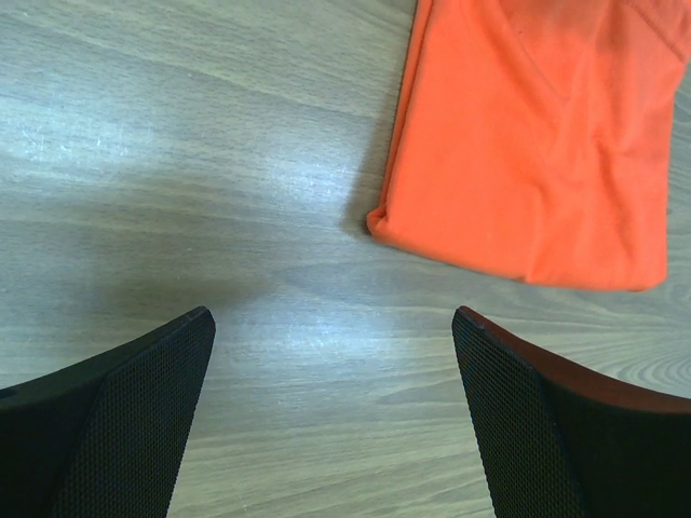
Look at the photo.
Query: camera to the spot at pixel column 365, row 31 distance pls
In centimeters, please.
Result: 19.8
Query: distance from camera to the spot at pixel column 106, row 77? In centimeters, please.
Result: 15.6
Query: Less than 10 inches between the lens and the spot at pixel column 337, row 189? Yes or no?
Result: Yes
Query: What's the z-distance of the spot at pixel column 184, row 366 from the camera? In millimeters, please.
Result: 124
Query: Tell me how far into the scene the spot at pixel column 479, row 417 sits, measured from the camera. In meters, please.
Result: 0.120
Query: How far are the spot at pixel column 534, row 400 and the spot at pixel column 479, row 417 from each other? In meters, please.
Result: 0.039
